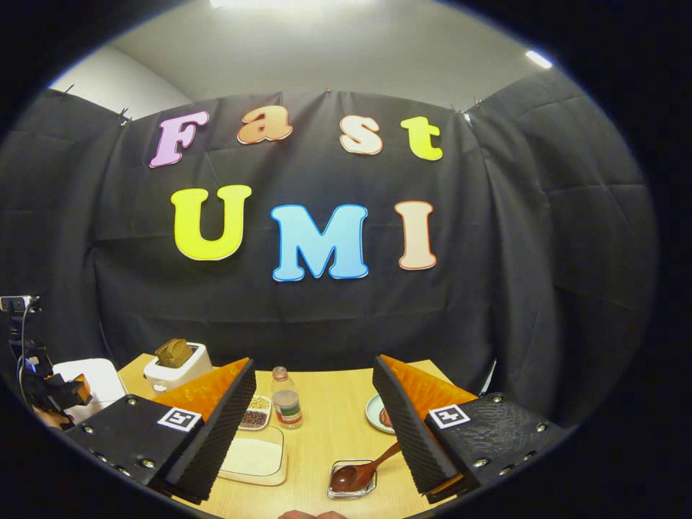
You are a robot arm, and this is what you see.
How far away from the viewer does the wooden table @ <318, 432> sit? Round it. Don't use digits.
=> forty-one centimetres
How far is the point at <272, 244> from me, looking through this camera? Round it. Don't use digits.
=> eighty-two centimetres
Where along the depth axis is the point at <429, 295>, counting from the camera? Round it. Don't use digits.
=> ninety-one centimetres
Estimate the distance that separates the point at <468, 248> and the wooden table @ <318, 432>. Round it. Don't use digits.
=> ninety-seven centimetres
